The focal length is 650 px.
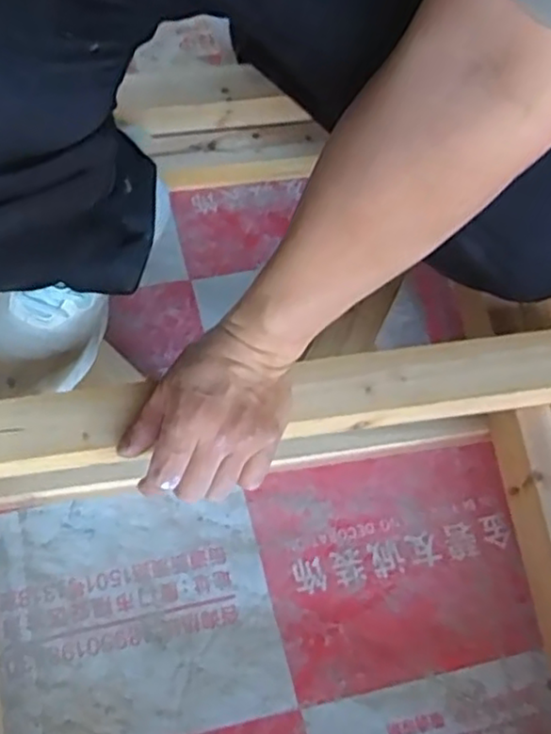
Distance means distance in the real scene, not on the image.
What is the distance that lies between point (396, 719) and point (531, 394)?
0.893ft

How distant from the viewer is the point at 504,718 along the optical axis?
1.668 feet

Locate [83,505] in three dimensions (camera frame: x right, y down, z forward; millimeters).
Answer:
(-170, 124, 555)

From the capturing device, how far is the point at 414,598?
54.6 cm

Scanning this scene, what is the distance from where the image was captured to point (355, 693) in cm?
50.8

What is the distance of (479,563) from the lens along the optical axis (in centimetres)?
56.8

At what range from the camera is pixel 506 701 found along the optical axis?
1.697 feet

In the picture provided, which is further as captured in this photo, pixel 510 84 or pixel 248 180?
pixel 248 180

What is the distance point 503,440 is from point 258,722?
30.2 cm

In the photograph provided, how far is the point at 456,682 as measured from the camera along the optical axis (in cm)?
52.0

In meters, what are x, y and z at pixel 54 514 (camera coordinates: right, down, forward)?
(-0.194, 0.131, 0.550)

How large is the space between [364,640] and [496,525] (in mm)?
159

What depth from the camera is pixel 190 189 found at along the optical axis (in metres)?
0.738

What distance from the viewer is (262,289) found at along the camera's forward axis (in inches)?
17.01

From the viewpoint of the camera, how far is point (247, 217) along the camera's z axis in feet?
2.381

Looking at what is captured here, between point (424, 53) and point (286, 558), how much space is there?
39.4 centimetres

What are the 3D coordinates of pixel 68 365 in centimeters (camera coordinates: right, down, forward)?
(-18.0, 0.1, 55.3)

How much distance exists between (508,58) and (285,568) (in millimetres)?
407

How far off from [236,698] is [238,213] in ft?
1.590
